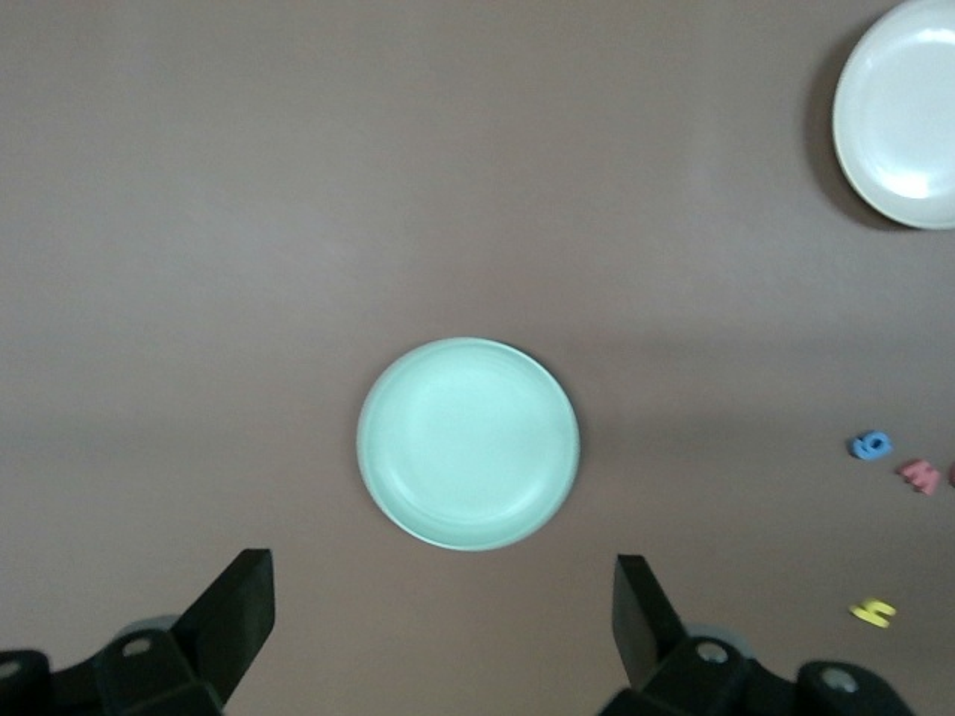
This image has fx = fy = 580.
Does the ray from the fingers go within 0.02 m of the green plate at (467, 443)? Answer yes or no.
Answer: no
What forward advance puts the fingertips level with the green plate? No need to be exact.
Answer: approximately 0.39 m
